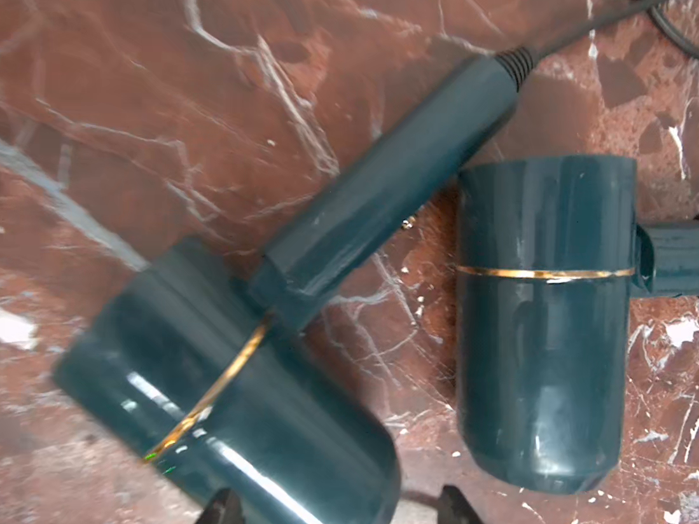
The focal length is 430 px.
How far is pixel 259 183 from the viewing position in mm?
192

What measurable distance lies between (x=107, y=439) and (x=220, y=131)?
13.6cm

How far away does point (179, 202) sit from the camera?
18.6 cm

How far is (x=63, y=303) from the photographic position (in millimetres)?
179

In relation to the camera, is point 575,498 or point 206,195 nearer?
point 206,195

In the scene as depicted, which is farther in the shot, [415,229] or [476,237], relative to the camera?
[415,229]

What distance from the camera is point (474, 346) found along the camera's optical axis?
17.5 centimetres

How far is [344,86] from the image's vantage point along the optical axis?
0.20 meters

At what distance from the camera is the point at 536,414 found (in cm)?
16.4

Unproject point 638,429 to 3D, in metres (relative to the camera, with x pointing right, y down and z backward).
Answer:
(0.158, 0.086, -0.234)

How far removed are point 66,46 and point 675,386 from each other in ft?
1.10

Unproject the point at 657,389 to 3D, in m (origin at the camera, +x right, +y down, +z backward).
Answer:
(0.169, 0.066, -0.236)

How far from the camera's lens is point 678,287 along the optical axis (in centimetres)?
18.7

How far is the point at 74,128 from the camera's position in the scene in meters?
0.18

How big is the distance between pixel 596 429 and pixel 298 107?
17.4cm

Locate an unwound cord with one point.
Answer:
(661,2)

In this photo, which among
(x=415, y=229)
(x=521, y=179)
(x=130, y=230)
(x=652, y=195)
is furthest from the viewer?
(x=652, y=195)

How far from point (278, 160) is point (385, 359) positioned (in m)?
0.10
